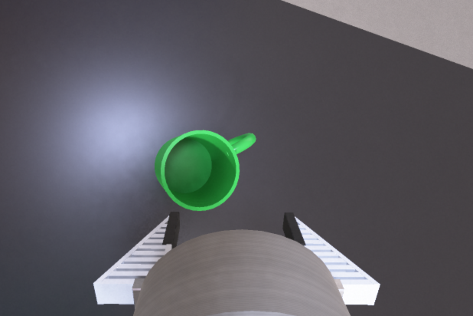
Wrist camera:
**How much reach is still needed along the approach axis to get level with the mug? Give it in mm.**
I'd say 146 millimetres.

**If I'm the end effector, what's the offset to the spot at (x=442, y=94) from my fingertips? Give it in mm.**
Move the gripper 337 millimetres to the right, 11 millimetres up and 287 millimetres forward.

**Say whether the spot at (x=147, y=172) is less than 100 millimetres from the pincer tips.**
No.

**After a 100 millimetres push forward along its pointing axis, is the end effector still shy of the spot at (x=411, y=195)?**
Yes.

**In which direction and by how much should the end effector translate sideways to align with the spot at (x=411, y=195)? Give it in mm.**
Just about 273 millimetres to the right.

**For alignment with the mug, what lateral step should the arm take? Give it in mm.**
About 28 millimetres to the left, I think.

